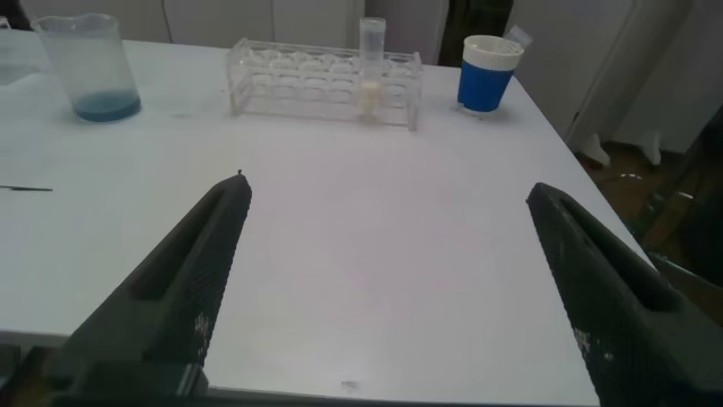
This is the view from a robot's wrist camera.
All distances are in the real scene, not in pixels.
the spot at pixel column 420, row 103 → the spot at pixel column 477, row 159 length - 5.9 inches
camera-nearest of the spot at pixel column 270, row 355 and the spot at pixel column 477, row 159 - the spot at pixel column 270, row 355
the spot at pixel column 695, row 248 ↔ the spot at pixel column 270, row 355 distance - 61.9 inches
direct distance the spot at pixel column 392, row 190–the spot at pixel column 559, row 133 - 59.5 inches
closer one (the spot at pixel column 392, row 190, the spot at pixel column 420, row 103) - the spot at pixel column 392, row 190
